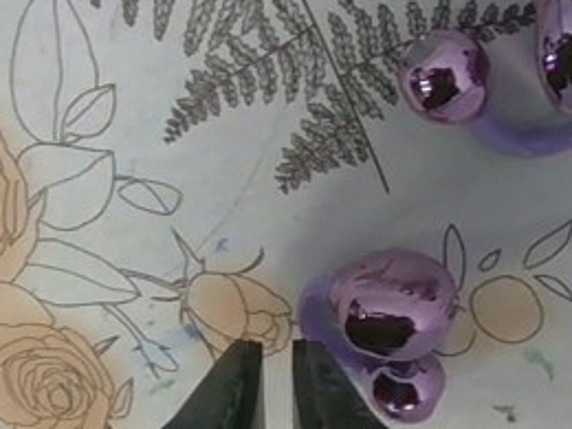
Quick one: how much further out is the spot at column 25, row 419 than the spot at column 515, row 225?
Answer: 3 centimetres
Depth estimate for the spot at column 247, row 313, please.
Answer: 16 centimetres
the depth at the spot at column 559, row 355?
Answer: 16 centimetres
